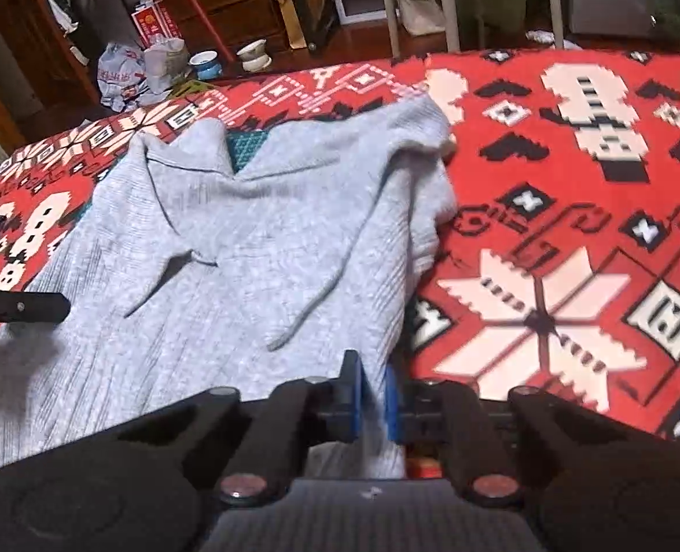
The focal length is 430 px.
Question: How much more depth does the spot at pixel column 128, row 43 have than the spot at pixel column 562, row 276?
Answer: 67.5 in

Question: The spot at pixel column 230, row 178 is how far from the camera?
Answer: 10.2 in

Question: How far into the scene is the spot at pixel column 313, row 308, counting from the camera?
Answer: 7.4 in

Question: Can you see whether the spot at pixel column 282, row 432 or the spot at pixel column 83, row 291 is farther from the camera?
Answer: The spot at pixel column 83, row 291

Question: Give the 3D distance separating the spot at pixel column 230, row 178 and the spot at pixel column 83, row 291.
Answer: 4.9 in

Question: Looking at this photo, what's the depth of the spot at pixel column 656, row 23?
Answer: 37.8 in

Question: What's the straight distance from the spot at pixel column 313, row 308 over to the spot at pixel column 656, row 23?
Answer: 61.8 in

